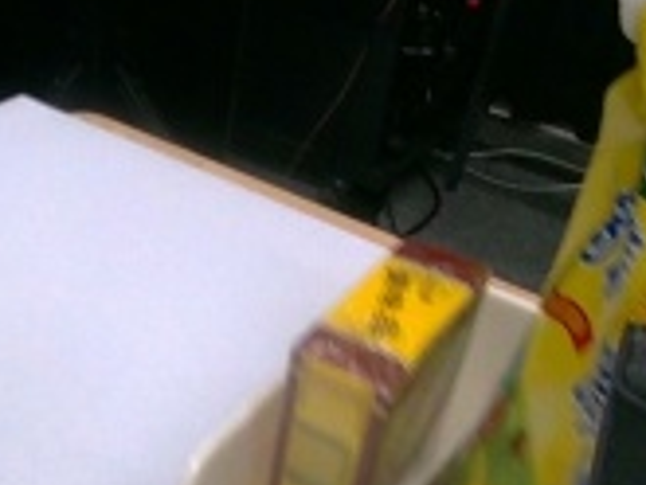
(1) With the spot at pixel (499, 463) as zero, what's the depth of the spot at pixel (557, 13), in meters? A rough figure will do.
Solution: 1.92 meters
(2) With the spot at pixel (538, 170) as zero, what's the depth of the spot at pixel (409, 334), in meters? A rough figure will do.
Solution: -1.90 meters
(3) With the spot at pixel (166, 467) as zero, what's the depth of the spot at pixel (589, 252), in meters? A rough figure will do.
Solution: -0.09 meters
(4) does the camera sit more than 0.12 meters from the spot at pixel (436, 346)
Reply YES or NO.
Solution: YES
